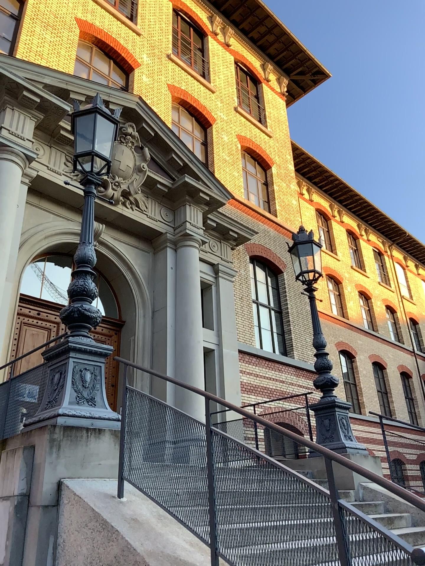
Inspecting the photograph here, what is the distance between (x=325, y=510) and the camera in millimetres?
2039

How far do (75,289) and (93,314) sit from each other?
348mm

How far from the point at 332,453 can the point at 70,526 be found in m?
2.08

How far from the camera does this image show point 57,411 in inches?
150

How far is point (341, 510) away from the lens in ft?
6.35

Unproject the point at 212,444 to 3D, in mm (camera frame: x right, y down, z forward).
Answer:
(6, 1002, 2816)

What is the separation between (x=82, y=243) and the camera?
188 inches

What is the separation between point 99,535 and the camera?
294 centimetres

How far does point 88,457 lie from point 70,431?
246mm

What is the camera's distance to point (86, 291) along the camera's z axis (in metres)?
4.61

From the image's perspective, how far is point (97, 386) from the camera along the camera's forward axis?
13.6 feet

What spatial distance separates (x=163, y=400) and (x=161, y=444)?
0.30m

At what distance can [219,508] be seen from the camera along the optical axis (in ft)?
8.71

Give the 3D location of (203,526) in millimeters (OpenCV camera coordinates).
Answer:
(-46, 1441, 2719)

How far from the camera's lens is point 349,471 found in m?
1.93

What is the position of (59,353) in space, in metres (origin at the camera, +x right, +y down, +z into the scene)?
(-1.42, 0.72, 4.41)
